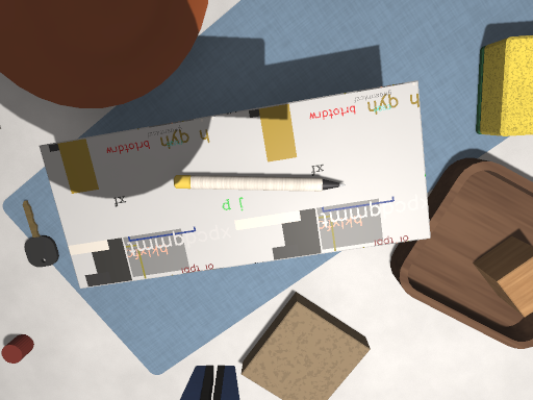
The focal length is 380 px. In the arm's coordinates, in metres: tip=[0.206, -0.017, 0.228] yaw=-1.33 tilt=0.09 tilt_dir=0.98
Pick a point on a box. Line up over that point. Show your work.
Box: at (233, 227)
Where the gripper would land: (252, 226)
Gap right in the picture ≈ -0.012 m
Gap up in the picture ≈ -0.001 m
Picture right, in the arm's axes = (cos(yaw), sin(yaw)) = (cos(-1.33), sin(-1.33)) = (0.238, -0.971)
Picture up, in the arm's axes = (-sin(yaw), cos(yaw)) = (0.971, 0.238)
Move = gap right × picture right + gap up × picture up = -0.012 × (0.238, -0.971) + (-0.001) × (0.971, 0.238) = (-0.004, 0.011) m
Goal = tip + move = (0.206, -0.017) + (-0.004, 0.011) = (0.202, -0.006) m
Distance to move = √((-0.004)² + 0.011²) = 0.012 m
Lined up before moving (within 0.02 m)? 0.012 < 0.02, so yes
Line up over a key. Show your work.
Key: at (39, 243)
Where the gripper would land: (252, 226)
Gap right in the picture ≈ -0.193 m
Gap up in the picture ≈ -0.044 m
Picture right, in the arm's axes = (cos(yaw), sin(yaw)) = (cos(-1.33), sin(-1.33)) = (0.238, -0.971)
Picture up, in the arm's axes = (-sin(yaw), cos(yaw)) = (0.971, 0.238)
Move = gap right × picture right + gap up × picture up = -0.193 × (0.238, -0.971) + (-0.044) × (0.971, 0.238) = (-0.089, 0.177) m
Goal = tip + move = (0.206, -0.017) + (-0.089, 0.177) = (0.117, 0.160) m
Distance to move = √((-0.089)² + 0.177²) = 0.198 m
Lined up before moving (within 0.02 m)? 0.198 ≥ 0.02, so no
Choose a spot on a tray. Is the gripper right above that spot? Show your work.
Tray: at (465, 243)
Where the gripper would land: (252, 226)
Gap right in the picture ≈ 0.179 m
Gap up in the picture ≈ -0.032 m
Picture right, in the arm's axes = (cos(yaw), sin(yaw)) = (cos(-1.33), sin(-1.33)) = (0.238, -0.971)
Picture up, in the arm's axes = (-sin(yaw), cos(yaw)) = (0.971, 0.238)
Move = gap right × picture right + gap up × picture up = 0.179 × (0.238, -0.971) + (-0.032) × (0.971, 0.238) = (0.012, -0.181) m
Goal = tip + move = (0.206, -0.017) + (0.012, -0.181) = (0.218, -0.198) m
Distance to move = √(0.012² + (-0.181)²) = 0.181 m
Lined up (within 0.02 m)? 0.181 ≥ 0.02, so no
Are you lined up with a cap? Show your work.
Cap: at (17, 349)
Where the gripper would land: (252, 226)
Gap right in the picture ≈ -0.216 m
Gap up in the picture ≈ -0.142 m
Picture right, in the arm's axes = (cos(yaw), sin(yaw)) = (cos(-1.33), sin(-1.33)) = (0.238, -0.971)
Picture up, in the arm's axes = (-sin(yaw), cos(yaw)) = (0.971, 0.238)
Move = gap right × picture right + gap up × picture up = -0.216 × (0.238, -0.971) + (-0.142) × (0.971, 0.238) = (-0.189, 0.176) m
Goal = tip + move = (0.206, -0.017) + (-0.189, 0.176) = (0.017, 0.159) m
Distance to move = √((-0.189)² + 0.176²) = 0.258 m
Lined up (within 0.02 m)? 0.258 ≥ 0.02, so no
